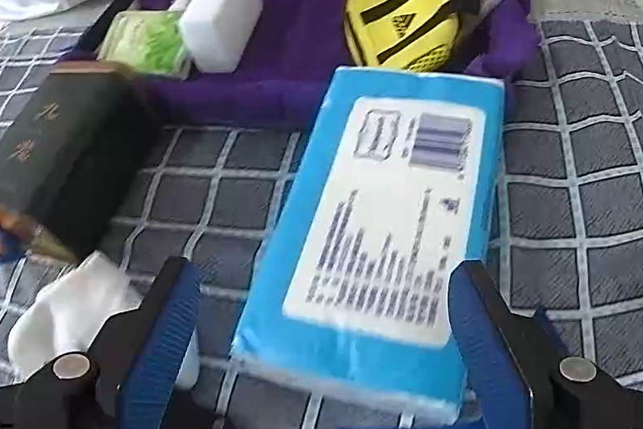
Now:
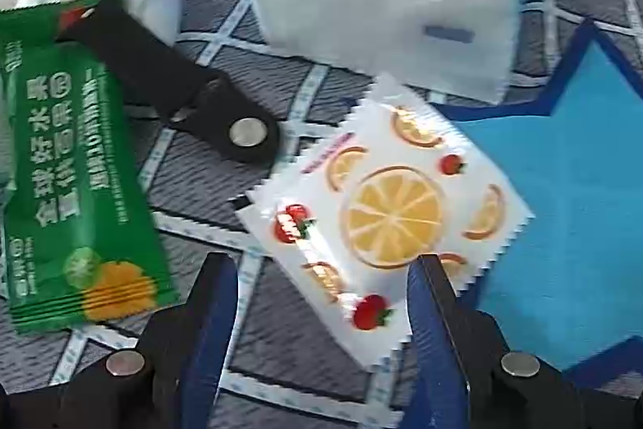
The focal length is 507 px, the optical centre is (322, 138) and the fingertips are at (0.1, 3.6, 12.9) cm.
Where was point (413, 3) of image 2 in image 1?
[380, 400]
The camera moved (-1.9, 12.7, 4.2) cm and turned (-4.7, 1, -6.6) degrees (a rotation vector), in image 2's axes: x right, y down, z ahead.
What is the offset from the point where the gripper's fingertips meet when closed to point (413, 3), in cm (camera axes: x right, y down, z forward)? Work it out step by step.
Same point in image 1: (380, 400)
Lens distortion: too large to triangulate
Estimated depth ≈ 14.3 cm
Right of the camera = (x - centre x) × depth / focal length = (413 - 322) × 14.3 / 507 = 2.6 cm
Down from the camera = (y - centre y) × depth / focal length = (3 - 138) × 14.3 / 507 = -3.8 cm
Offset = (right, down, depth) - fingertips = (2.6, -3.8, 14.3) - (0.1, 3.6, 12.9) = (2.5, -7.4, 1.4) cm
Between the fingers? no
